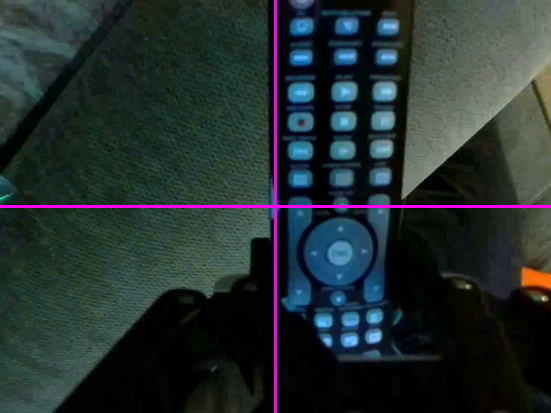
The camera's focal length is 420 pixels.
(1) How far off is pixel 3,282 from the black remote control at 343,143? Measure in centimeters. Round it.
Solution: I get 24 cm.
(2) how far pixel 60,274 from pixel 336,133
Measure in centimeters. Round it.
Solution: About 21 cm apart.
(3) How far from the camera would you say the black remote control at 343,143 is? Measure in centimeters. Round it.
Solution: Close to 14 cm.
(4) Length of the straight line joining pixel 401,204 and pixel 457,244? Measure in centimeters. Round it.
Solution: Straight line: 29 cm.
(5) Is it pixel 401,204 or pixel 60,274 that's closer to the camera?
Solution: Pixel 401,204, I think.
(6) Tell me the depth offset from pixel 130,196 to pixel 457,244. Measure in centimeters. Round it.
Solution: Roughly 16 cm farther from the camera.
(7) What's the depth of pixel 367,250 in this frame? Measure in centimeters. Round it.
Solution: Depth: 15 cm.
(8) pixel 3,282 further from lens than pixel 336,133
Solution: Yes.
